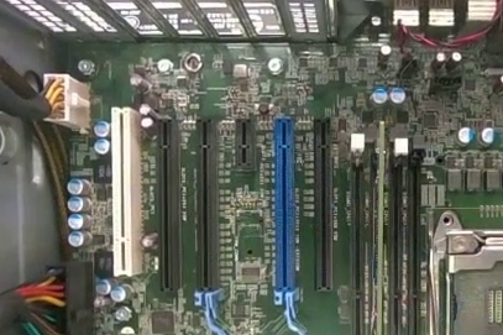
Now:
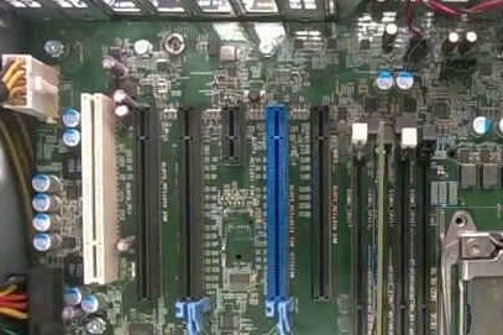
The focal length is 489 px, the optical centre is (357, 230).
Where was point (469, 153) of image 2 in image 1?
[455, 160]
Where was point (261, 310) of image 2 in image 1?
[270, 300]
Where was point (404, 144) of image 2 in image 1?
[397, 152]
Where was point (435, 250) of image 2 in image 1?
[425, 246]
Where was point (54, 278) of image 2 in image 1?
[87, 271]
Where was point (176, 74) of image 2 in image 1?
[194, 90]
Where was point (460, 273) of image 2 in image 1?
[447, 267]
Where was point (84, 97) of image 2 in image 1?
[114, 110]
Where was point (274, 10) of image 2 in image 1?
[282, 33]
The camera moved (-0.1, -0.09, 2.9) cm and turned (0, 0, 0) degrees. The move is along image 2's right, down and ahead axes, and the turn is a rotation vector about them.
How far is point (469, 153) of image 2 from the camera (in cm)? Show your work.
Match in image 1: (455, 160)
Lens distortion: small
Corrected for the turn = (455, 160) rotated by (0, 0, 0) degrees = (455, 160)
Disparity in x = 455 - 469 = -14 px
Pixels from centre = 455 - 357 = 98 px
Depth = (focal length * move right - pixels from centre * move ahead) / disparity = (489 * (-0.1) - 98 * 2.9) / (-14) = (-48.9 - 284.2) / (-14) = -333.1 / (-14) = 23.8 cm
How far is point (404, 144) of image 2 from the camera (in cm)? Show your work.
Match in image 1: (397, 152)
Lens distortion: small
Corrected for the turn = (397, 152) rotated by (0, 0, 0) degrees = (397, 152)
Disparity in y = 152 - 144 = 8 px, too small to triangulate
Depth ~ 21.6 cm
